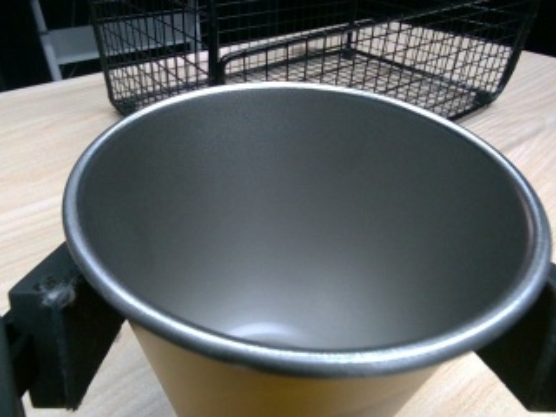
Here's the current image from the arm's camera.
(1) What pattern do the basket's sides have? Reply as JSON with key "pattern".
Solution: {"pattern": "grid"}
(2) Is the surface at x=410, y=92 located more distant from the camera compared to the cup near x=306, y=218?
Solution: Yes.
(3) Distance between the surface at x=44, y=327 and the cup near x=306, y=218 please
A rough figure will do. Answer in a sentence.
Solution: In the real scene, the surface at x=44, y=327 and the cup near x=306, y=218 are separated by 0.08 m, point to point.
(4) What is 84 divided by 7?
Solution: 84 divided by 7 is 12.
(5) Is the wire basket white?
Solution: No, it's black.
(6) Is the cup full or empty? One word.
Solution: Empty
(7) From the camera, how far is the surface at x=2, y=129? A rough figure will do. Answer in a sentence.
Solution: The camera is separated from the surface at x=2, y=129 by 0.31 m.
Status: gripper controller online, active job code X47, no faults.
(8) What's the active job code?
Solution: The active job code is X47.
